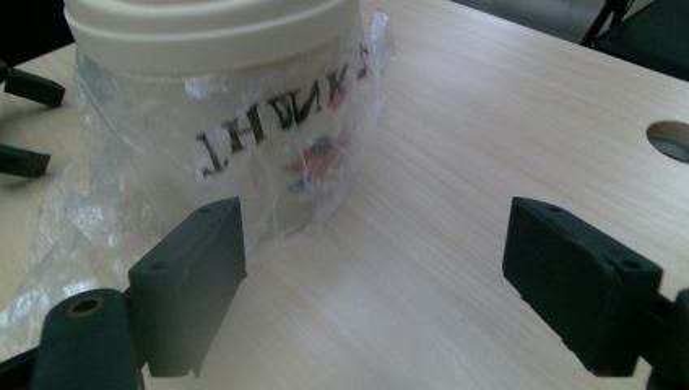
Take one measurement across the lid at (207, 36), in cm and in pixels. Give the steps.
Real span ≈ 10.6 cm
Endpoints: (73, 36), (337, 36)
Span in pixels = 337 − 73 = 264 px
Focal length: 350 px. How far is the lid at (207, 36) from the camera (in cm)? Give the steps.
Depth = focal length × real span ÷ span in pixels = 350 × 10.6 ÷ 264 = 14.1 cm
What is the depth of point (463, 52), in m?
0.37
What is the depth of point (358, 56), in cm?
18.4
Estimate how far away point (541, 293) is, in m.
0.08
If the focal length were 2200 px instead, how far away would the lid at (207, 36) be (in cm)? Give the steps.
Depth = focal length × real span ÷ span in pixels = 2200 × 10.6 ÷ 264 = 88.3 cm
